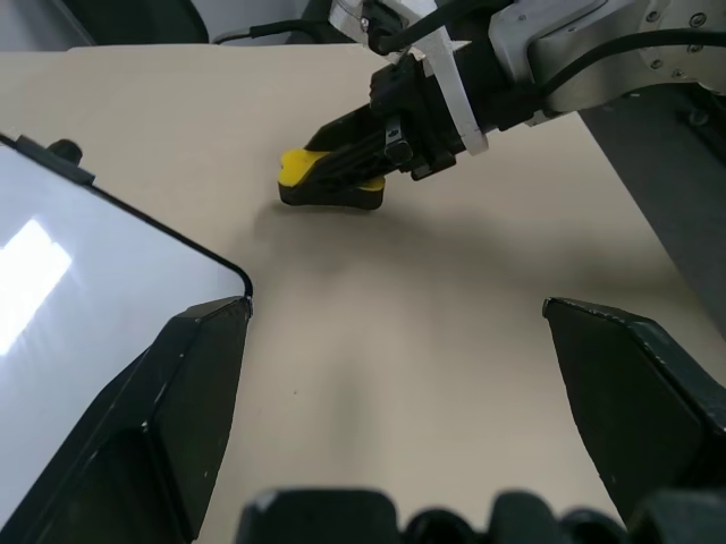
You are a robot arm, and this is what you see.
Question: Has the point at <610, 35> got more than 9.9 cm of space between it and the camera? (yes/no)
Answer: yes

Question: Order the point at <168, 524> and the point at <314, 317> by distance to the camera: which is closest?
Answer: The nearer one is the point at <168, 524>.

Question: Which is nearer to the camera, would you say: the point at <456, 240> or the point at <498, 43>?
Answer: The point at <498, 43> is nearer the lens.

